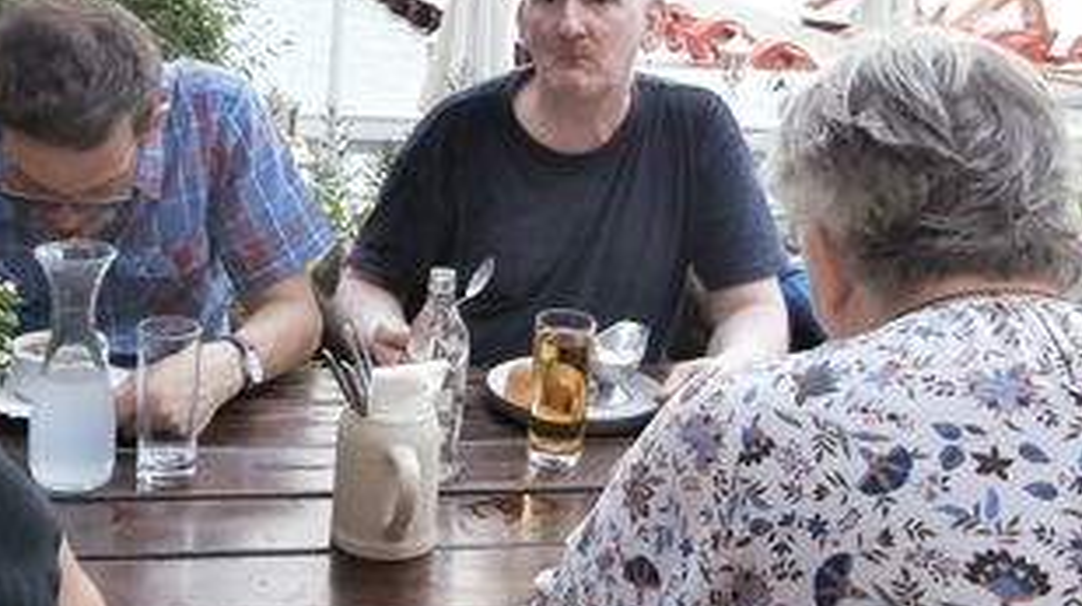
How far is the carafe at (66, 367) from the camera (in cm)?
140.2
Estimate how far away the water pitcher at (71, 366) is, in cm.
140.2
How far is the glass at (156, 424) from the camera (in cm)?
142.1
